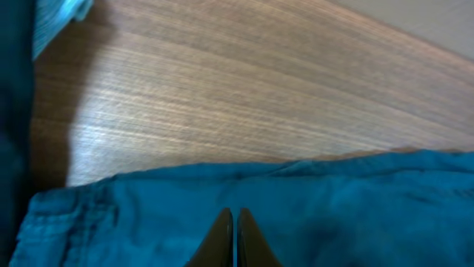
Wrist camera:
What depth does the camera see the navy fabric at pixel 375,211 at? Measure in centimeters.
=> 21.0 centimeters.
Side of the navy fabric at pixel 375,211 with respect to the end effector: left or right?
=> Right.
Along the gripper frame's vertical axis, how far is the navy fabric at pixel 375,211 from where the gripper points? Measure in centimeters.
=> Down by 8.1 centimeters.
